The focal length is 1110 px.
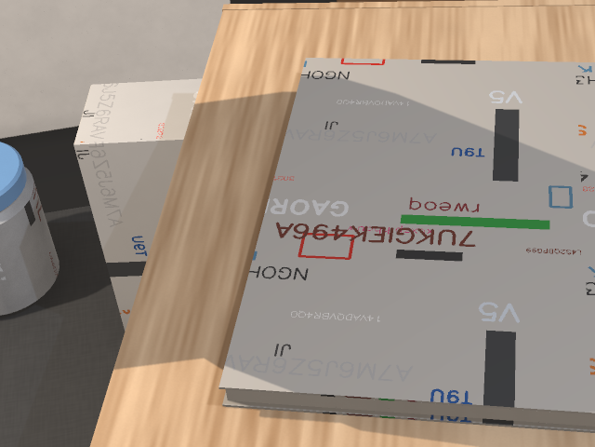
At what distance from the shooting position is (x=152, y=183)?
26.11 inches

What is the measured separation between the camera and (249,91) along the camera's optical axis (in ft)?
1.761

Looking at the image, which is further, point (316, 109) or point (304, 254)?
point (316, 109)

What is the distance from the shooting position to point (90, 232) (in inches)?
33.37

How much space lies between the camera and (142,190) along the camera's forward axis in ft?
2.188

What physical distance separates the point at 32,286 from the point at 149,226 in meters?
0.139

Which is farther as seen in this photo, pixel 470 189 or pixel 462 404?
pixel 470 189

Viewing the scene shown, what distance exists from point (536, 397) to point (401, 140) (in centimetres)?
14.8

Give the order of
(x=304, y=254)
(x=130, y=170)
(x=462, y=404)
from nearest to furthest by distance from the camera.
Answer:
(x=462, y=404), (x=304, y=254), (x=130, y=170)

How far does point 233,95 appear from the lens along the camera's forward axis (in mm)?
536

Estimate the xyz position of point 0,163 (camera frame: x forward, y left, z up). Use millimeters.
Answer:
(751, 200, 40)

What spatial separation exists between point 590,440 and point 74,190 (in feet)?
5.402

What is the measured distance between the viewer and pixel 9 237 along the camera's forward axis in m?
0.745

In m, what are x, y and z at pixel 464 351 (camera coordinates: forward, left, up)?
(0.390, -0.058, -0.045)

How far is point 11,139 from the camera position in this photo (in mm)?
2067

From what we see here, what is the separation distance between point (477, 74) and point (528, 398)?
189mm

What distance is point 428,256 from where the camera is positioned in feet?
1.400

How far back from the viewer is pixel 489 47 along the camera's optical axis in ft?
1.798

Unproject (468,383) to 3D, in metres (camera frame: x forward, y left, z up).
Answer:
(0.379, -0.058, -0.054)

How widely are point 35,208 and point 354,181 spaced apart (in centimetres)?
36.1

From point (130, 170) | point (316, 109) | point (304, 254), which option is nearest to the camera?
point (304, 254)

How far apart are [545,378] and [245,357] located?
0.342 ft
